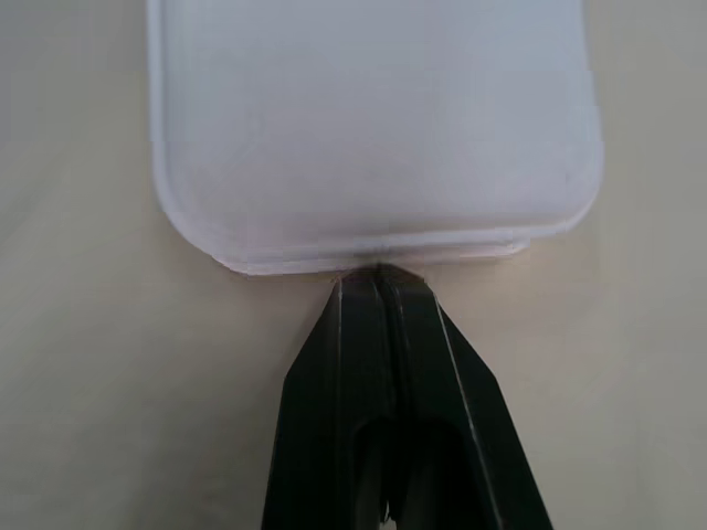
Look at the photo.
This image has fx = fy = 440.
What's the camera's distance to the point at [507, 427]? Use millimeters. 57 mm.
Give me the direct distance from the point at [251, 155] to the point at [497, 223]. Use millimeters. 51 mm.
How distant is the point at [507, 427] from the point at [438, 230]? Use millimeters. 41 mm.
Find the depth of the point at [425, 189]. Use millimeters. 88 mm.
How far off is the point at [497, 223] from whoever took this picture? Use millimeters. 87 mm.
